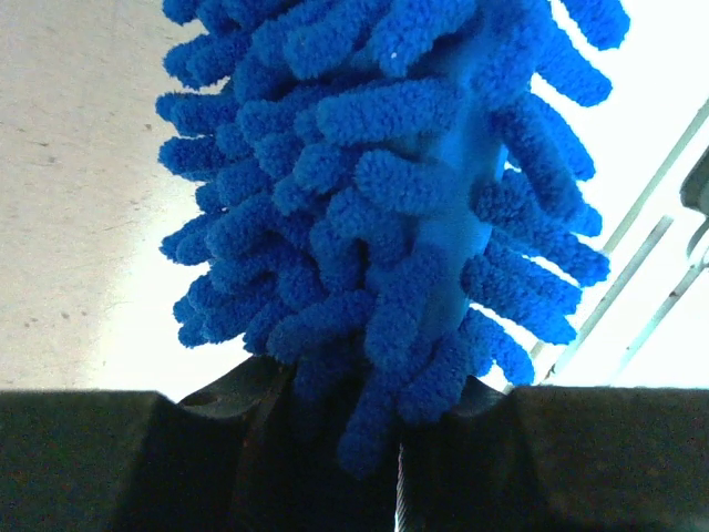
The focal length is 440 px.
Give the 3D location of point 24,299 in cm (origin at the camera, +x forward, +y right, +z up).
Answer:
(20.6, -15.8, -1.6)

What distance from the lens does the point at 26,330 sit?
212 millimetres

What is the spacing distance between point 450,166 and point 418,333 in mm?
30

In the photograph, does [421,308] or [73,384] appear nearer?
[421,308]

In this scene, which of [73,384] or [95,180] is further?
[73,384]

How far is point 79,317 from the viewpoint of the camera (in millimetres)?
210

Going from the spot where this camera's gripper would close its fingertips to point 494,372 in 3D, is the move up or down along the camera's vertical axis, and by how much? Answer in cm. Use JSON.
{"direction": "down", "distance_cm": 3.8}

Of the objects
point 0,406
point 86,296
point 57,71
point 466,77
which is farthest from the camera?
point 86,296

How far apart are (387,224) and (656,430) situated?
0.05 metres

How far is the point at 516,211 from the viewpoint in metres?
0.08

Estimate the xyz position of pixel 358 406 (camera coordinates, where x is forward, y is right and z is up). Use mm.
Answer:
(80, 1, -26)

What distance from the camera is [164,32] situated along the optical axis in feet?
0.54

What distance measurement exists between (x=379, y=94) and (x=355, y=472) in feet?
0.21

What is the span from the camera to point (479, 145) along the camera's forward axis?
7.5 centimetres

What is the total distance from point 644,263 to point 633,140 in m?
0.06

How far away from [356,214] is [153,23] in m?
0.15

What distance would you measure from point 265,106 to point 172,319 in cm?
16.0

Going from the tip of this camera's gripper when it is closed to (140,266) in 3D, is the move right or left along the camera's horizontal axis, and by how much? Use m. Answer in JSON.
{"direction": "left", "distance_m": 0.098}

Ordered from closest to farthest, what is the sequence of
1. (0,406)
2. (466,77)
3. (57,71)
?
1. (0,406)
2. (466,77)
3. (57,71)

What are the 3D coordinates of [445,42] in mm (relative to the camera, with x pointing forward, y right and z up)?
(70, 15, 36)

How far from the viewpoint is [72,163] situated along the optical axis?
0.18m

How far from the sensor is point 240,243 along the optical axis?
84 millimetres

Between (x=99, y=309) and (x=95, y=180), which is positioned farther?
(x=99, y=309)

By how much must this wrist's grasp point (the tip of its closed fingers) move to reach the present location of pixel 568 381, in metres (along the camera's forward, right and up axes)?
(0.083, 0.117, -0.045)

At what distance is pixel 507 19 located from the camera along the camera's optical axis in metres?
0.07

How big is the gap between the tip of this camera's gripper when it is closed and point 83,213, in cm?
13.2

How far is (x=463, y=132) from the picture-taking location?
0.07m
